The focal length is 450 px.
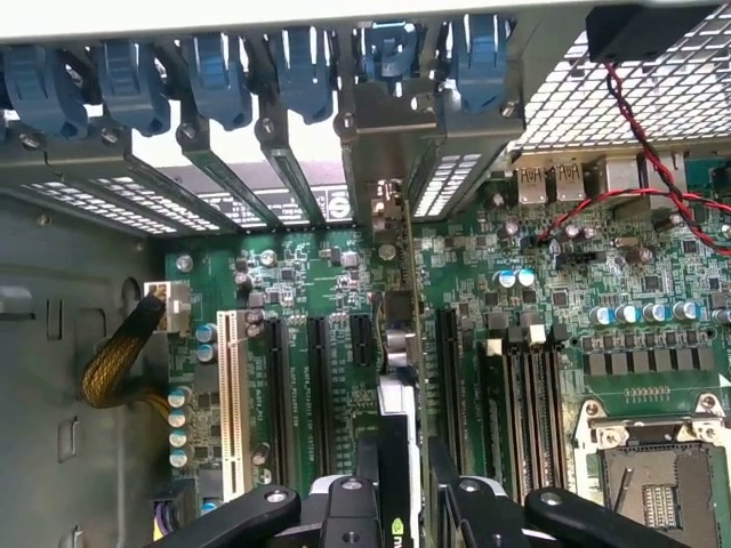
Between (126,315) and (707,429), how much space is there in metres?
0.275

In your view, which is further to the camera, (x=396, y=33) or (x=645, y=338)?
(x=645, y=338)

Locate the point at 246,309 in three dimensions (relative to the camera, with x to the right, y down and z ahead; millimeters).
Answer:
(-57, 15, 216)

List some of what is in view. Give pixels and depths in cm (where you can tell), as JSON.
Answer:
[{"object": "motherboard", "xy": [319, 275], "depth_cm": 22.1}, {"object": "gpu", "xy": [399, 343]}, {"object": "blue retention clips", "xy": [217, 81], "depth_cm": 10.0}]

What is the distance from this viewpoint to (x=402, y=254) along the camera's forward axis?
22.2 centimetres

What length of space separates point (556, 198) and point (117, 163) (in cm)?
18.0

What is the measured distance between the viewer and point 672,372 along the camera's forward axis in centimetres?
21.5

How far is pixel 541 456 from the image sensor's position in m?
0.211

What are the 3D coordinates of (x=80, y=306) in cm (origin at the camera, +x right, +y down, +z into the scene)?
(-10.8, 1.0, 16.9)

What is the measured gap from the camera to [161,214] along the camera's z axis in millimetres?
176

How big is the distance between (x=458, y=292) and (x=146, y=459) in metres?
0.166

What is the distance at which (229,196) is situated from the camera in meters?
0.168

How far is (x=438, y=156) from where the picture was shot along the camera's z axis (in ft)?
0.426

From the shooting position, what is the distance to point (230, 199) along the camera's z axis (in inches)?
6.75

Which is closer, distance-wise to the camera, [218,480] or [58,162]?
[58,162]

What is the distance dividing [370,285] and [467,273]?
4.8 centimetres

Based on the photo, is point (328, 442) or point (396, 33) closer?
point (396, 33)

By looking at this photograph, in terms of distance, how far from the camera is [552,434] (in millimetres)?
211
